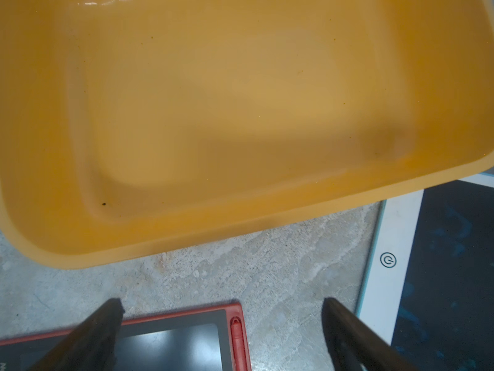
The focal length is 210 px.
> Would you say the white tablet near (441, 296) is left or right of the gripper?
right
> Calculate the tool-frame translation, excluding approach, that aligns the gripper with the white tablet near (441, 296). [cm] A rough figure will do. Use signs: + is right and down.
20, 8
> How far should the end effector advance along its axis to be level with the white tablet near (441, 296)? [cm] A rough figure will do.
6
